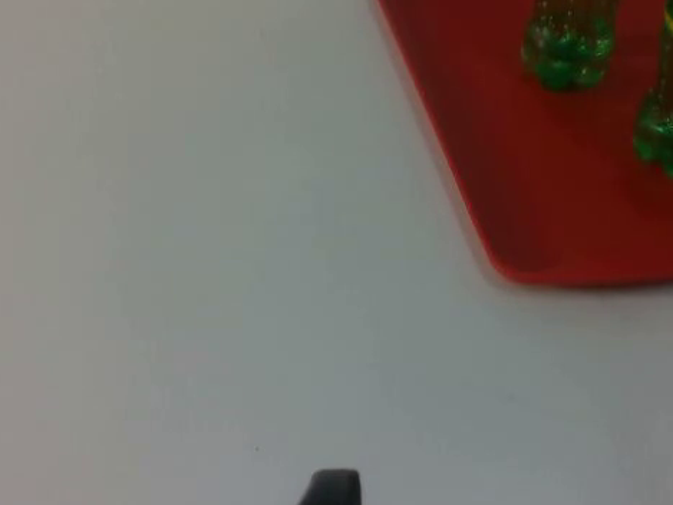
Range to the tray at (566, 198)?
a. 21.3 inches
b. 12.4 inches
a. 21.3 inches
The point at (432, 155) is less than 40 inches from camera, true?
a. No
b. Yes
b. Yes
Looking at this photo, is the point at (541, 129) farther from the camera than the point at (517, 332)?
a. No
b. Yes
b. Yes
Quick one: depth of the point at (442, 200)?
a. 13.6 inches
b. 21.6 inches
b. 21.6 inches
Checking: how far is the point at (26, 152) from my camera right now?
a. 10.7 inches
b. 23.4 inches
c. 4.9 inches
b. 23.4 inches
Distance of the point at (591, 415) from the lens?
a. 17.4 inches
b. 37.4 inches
a. 17.4 inches
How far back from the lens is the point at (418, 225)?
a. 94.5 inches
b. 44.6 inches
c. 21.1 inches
c. 21.1 inches
